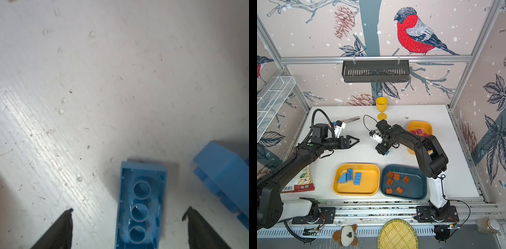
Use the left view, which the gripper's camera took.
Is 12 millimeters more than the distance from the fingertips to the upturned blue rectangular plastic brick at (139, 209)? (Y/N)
N
